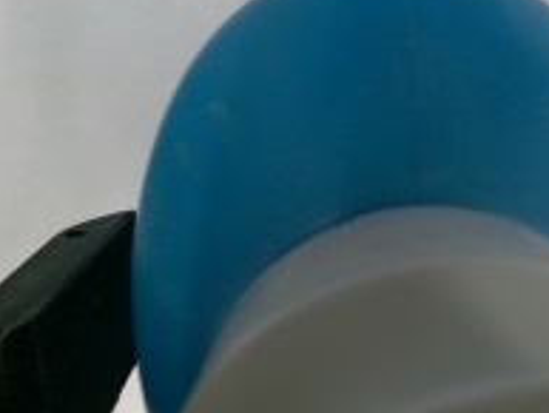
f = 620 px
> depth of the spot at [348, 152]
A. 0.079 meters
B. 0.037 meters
A
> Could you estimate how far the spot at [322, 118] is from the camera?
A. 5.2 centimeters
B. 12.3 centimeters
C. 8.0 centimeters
C
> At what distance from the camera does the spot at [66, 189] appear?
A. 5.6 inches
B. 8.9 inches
B
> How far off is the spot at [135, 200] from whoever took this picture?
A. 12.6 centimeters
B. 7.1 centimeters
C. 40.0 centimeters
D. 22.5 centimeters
D
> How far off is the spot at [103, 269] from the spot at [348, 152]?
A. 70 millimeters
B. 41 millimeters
B
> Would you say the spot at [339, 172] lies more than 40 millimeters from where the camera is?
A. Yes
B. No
A
